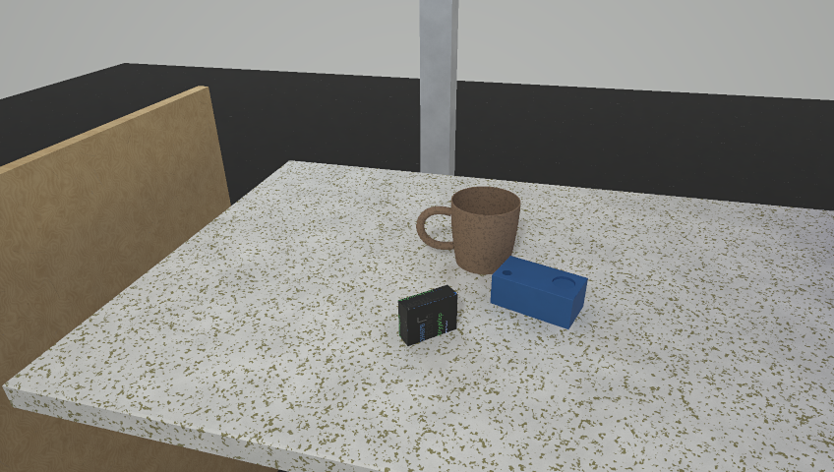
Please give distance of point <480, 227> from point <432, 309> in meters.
0.127
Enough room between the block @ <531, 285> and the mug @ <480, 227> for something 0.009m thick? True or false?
true
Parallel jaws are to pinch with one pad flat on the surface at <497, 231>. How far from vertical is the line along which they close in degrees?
87
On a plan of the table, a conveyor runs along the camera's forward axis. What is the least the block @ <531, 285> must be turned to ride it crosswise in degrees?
32
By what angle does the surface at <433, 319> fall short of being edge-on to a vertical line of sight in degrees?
0
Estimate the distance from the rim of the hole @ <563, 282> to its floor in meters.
0.003
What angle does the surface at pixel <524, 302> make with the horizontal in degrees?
90
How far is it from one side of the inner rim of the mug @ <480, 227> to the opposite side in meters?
0.077
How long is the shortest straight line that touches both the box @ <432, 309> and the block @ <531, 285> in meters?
0.056
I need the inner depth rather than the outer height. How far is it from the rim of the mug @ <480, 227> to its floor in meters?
0.079
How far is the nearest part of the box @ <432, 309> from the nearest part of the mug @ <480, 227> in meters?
0.090
